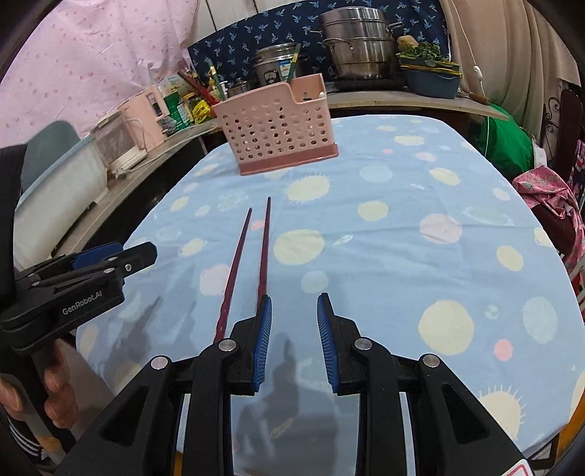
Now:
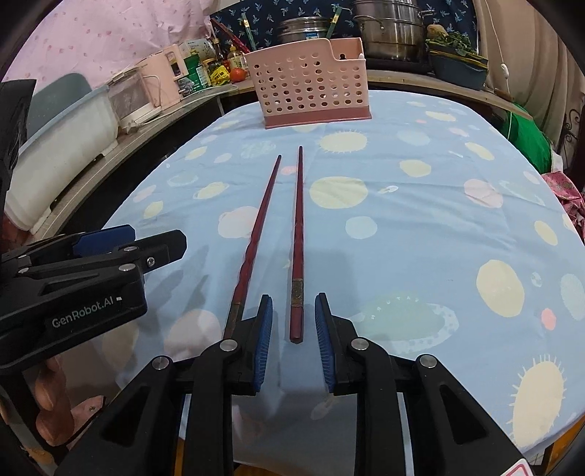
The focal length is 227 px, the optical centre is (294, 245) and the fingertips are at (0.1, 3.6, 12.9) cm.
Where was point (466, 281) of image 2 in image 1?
[408, 326]
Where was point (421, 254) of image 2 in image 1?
[366, 304]
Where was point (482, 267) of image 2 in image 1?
[427, 310]
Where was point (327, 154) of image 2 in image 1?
[292, 204]
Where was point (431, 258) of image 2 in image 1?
[375, 307]
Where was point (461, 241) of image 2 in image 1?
[409, 287]
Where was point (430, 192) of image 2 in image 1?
[385, 236]
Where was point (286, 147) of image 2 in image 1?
[257, 197]
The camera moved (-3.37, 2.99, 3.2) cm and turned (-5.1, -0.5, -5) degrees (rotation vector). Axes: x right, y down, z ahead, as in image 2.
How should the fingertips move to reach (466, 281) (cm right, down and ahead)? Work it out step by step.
Match in image 1: (408, 326)
Lens distortion: too large to triangulate
Depth by eye ≈ 11.8 cm
Right of the camera ≈ 11.5 cm
Down from the camera ≈ 2.3 cm
Offset = (right, down, depth) - fingertips = (11.5, 2.3, 11.8) - (0.1, 3.6, 12.9) = (11.4, -1.3, -1.1) cm
Is that point where the fingertips would close? no
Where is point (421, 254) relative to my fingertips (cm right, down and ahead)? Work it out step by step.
Match in image 1: (366, 304)
Lens distortion: too large to triangulate
Depth by eye ≈ 14.1 cm
Right of the camera ≈ 8.9 cm
Down from the camera ≈ 0.6 cm
Offset = (right, down, depth) - fingertips = (8.9, 0.6, 14.1) - (0.1, 3.6, 12.9) = (8.8, -3.0, 1.2) cm
Is that point where the fingertips would close? no
